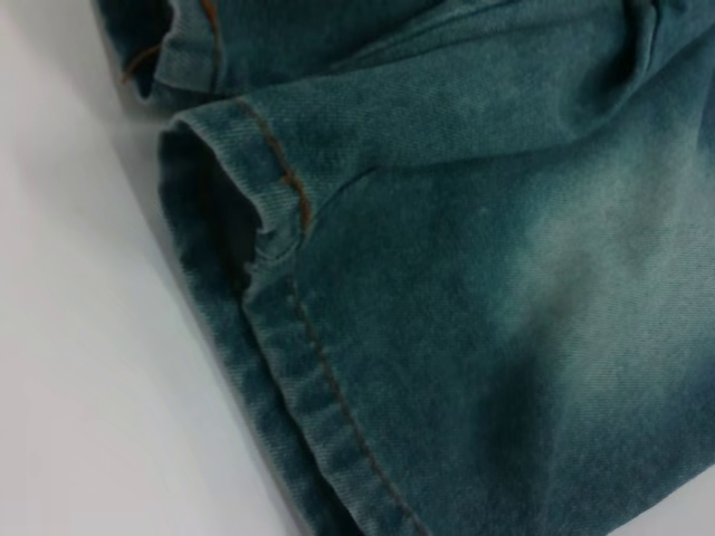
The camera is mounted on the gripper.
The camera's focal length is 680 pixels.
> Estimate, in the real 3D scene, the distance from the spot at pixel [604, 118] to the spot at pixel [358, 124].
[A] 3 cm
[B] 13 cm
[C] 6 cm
B
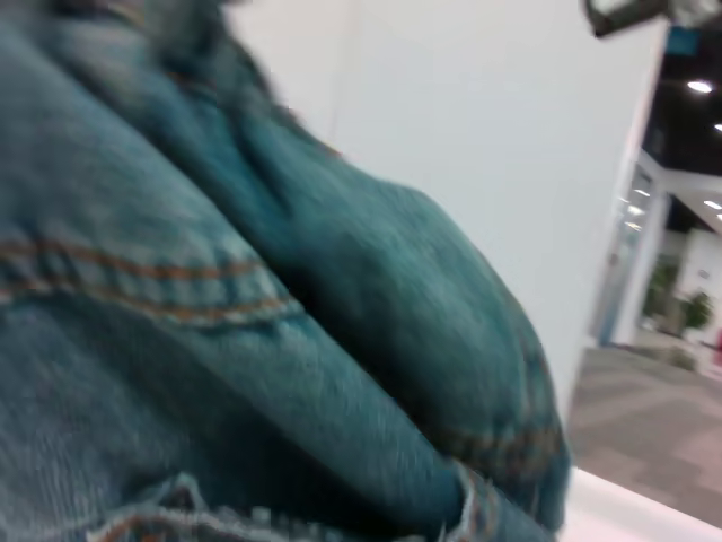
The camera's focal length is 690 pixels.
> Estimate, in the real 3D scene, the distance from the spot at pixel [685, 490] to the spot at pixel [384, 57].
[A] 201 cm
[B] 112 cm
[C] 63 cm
A
